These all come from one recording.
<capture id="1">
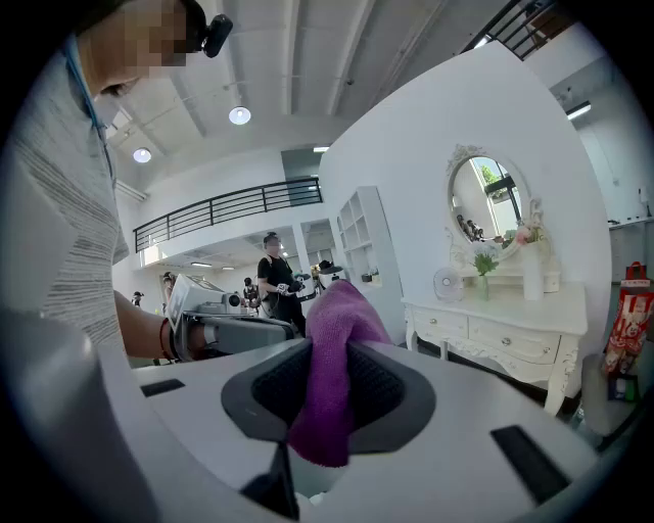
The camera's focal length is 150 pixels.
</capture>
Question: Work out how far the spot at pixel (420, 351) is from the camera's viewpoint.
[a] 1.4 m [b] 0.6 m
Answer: a

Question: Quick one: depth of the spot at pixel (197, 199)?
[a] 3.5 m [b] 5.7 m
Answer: a

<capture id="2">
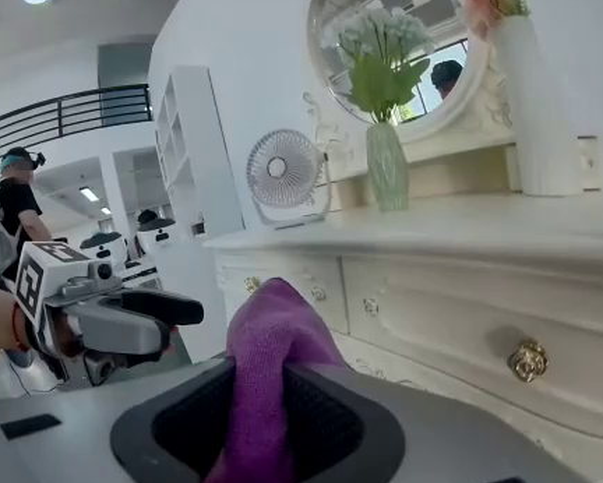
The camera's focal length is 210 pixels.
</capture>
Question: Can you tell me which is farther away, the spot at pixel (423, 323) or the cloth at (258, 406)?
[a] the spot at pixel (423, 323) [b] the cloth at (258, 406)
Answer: a

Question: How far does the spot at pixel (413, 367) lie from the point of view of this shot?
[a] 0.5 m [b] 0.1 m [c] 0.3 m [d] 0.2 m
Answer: d

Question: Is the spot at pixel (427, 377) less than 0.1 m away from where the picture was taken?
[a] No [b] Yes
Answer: a

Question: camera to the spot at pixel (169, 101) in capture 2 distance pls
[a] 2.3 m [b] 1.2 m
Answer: b

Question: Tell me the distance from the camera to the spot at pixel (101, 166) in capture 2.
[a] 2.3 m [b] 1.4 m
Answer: a

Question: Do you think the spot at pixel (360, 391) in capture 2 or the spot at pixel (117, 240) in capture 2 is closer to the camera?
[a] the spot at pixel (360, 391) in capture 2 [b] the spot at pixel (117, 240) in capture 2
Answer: a

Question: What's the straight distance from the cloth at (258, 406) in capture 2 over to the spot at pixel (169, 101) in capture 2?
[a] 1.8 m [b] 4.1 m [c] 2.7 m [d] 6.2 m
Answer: a

